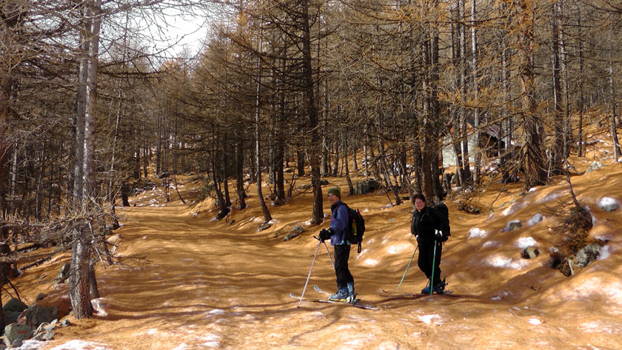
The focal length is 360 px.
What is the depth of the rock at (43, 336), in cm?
530.1
